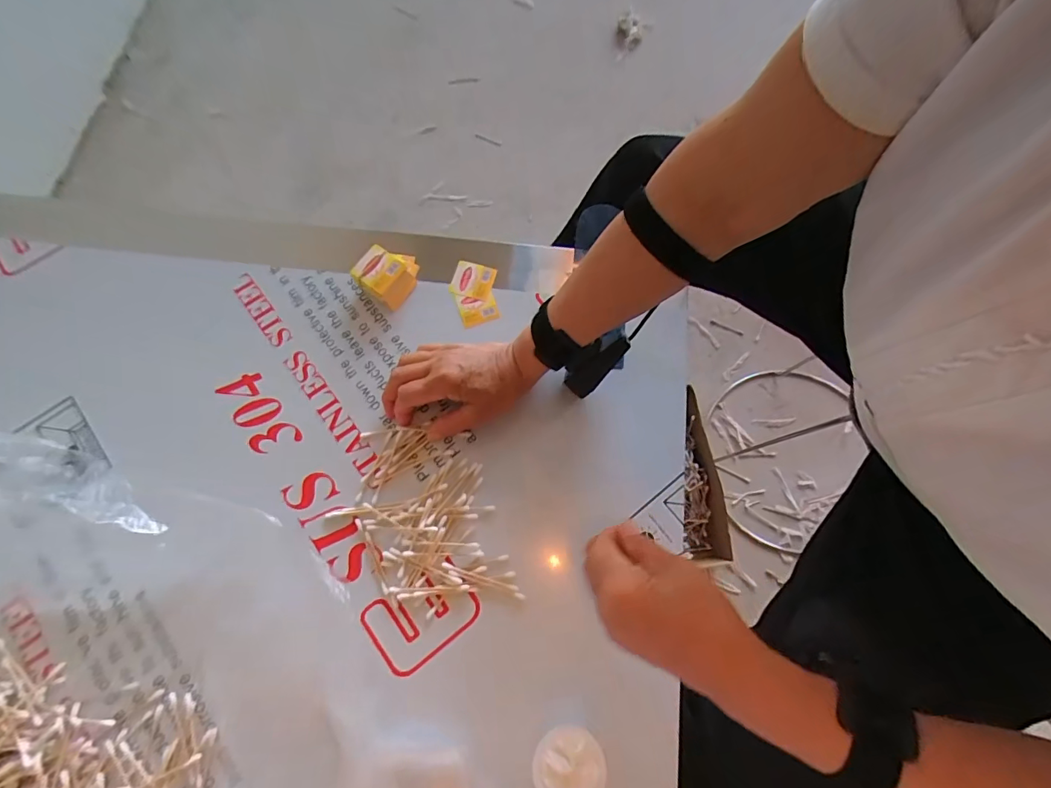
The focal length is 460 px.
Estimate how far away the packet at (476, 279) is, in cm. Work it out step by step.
Edge pixels: (453, 275), (493, 285)
Real span ~ 4.4 cm
Span in pixels = sqrt((493 - 453)**2 + (285 - 275)**2) = 41 px
Depth = focal length * real span / span in pixels = 460 * 4.4 / 41 = 49.4 cm
